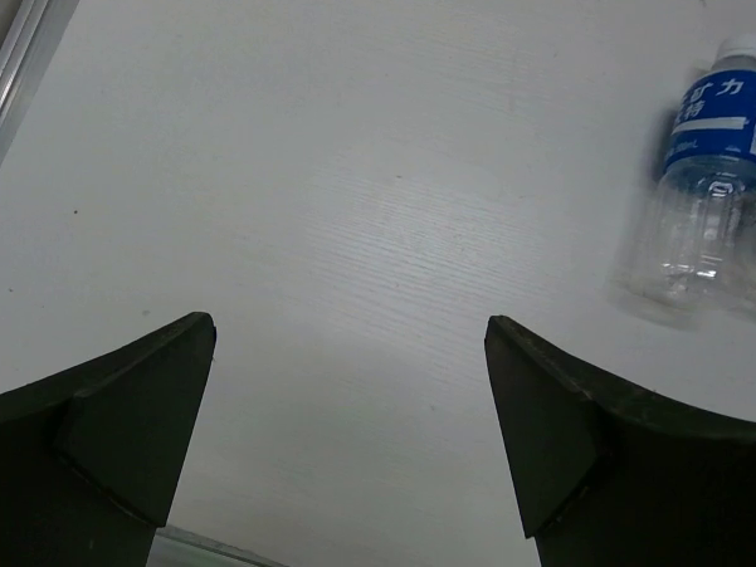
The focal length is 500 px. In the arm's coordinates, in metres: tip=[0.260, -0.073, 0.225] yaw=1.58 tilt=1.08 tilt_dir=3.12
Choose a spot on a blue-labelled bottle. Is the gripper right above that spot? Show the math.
Blue-labelled bottle: at (713, 177)
Going straight down, the gripper lands at: (343, 350)
Error right in the picture ≈ 0.263 m
Error up in the picture ≈ 0.121 m
Picture right, in the arm's axes = (cos(yaw), sin(yaw)) = (cos(1.58), sin(1.58)) = (-0.009, 1.000)
Picture up, in the arm's axes = (-sin(yaw), cos(yaw)) = (-1.000, -0.009)
Move = error right × picture right + error up × picture up = 0.263 × (-0.009, 1.000) + 0.121 × (-1.000, -0.009) = (-0.123, 0.262) m
Goal = tip + move = (0.260, -0.073) + (-0.123, 0.262) = (0.137, 0.189) m
Length of the move = √((-0.123)² + 0.262²) = 0.289 m
Lined up (within 0.02 m)? 0.289 ≥ 0.02, so no
